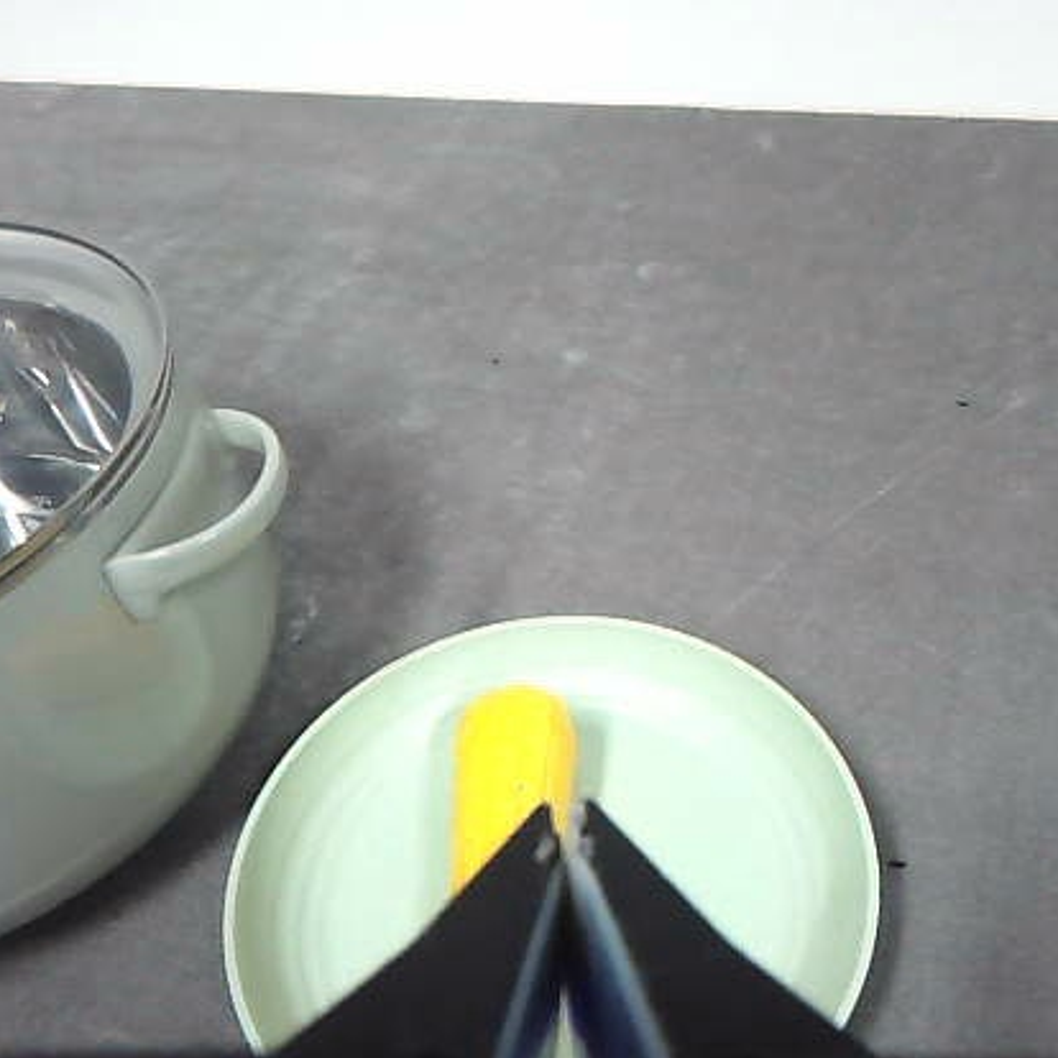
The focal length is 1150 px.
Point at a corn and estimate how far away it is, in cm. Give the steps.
Position in the image: (509, 778)
Opposite edges: (454, 787), (574, 791)
Span in pixels = √((574 − 454)² + (791 − 787)²) = 120 px
Actual span ≈ 3.9 cm
Distance from the camera = focal length × actual span ÷ span in pixels = 1150 × 3.9 ÷ 120 = 37.4 cm
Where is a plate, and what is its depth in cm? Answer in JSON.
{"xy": [755, 767], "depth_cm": 39.0}
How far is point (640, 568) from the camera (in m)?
0.47
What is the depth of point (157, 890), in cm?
39.1
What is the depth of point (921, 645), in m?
0.43
